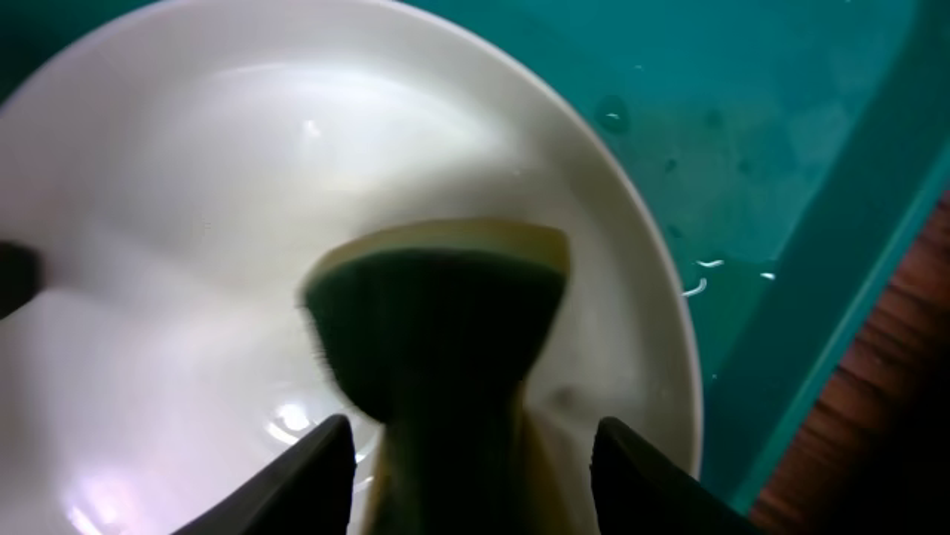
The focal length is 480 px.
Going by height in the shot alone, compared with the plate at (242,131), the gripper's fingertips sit lower.
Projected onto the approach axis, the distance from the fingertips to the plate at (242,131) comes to 0.05m.
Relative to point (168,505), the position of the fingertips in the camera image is higher.
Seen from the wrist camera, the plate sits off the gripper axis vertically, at 0.05m up.
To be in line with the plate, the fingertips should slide 0.06m left.
